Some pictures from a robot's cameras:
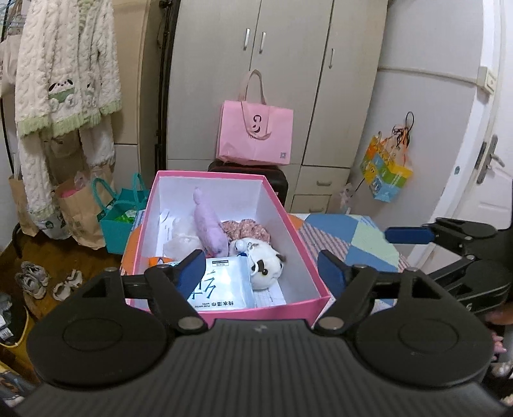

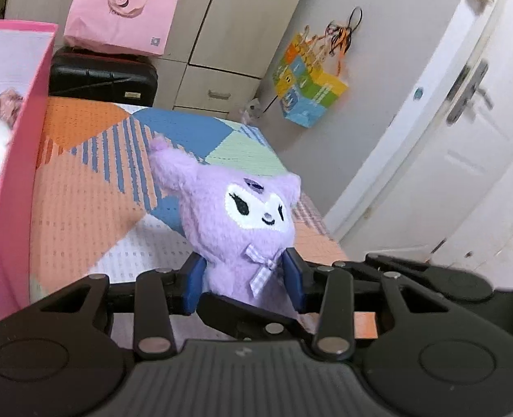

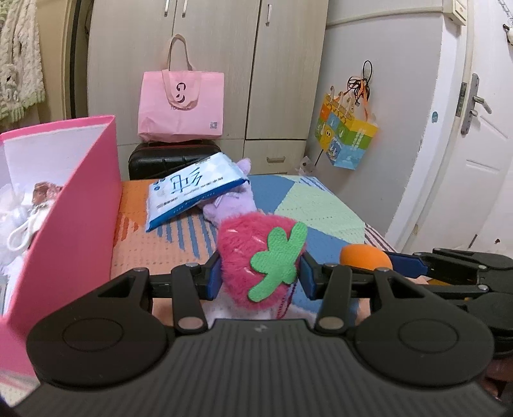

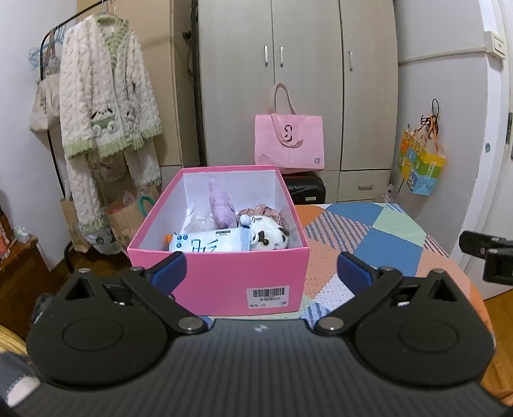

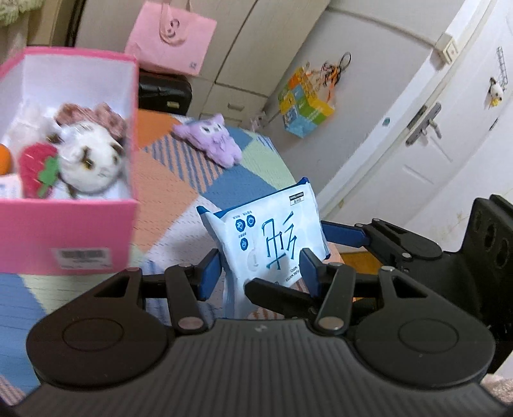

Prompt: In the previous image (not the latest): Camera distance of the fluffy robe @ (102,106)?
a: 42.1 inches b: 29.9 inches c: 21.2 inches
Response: b

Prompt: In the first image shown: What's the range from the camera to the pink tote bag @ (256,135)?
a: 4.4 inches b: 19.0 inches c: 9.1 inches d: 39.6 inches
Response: d

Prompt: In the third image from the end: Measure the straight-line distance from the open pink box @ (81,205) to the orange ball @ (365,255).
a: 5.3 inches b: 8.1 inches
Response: b

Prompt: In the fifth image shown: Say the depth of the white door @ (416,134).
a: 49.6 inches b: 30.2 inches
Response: b

